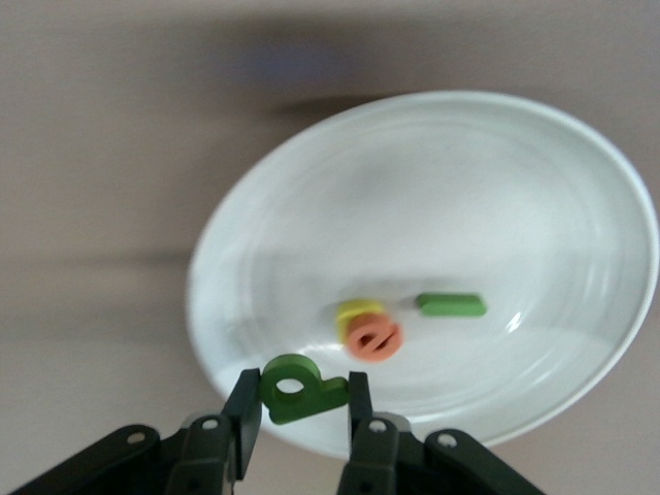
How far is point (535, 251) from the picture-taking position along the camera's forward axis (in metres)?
0.178

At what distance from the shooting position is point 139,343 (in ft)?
0.688

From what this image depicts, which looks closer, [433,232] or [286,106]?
[286,106]

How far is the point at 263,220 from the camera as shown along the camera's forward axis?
6.43 inches

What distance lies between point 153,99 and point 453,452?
0.153 metres

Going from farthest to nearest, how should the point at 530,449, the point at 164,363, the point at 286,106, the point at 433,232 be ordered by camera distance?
the point at 530,449, the point at 164,363, the point at 433,232, the point at 286,106

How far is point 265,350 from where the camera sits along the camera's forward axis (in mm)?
199

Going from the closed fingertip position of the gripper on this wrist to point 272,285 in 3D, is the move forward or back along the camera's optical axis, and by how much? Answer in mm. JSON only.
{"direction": "forward", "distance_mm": 20}

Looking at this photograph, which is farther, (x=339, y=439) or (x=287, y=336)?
(x=339, y=439)

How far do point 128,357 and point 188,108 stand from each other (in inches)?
5.56

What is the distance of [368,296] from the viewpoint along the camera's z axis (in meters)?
0.189

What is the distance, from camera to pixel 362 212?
0.549 ft

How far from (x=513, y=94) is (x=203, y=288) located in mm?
144

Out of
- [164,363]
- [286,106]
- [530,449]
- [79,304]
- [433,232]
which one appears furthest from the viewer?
[530,449]

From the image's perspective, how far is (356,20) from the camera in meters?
0.136

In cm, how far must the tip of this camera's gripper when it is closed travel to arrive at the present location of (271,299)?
4.7

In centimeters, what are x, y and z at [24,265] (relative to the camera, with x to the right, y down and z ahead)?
(-14.4, 0.8, 18.4)

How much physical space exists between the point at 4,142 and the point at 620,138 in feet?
0.798

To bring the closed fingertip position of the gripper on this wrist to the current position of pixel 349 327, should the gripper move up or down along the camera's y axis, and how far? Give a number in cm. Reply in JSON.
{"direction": "up", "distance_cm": 2.3}

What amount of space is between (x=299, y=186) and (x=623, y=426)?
0.838ft

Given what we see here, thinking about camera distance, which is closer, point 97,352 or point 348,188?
point 348,188

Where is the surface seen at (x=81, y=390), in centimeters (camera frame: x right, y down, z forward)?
(-14.5, 8.1, 22.8)

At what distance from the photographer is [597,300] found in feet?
0.593

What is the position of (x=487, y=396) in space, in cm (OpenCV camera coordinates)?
(8.5, 8.1, 21.8)

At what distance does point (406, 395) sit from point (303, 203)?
12.8 centimetres

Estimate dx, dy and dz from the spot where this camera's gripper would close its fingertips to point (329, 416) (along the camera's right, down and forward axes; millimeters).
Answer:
(9, 34, 59)

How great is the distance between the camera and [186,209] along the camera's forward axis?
17.1cm
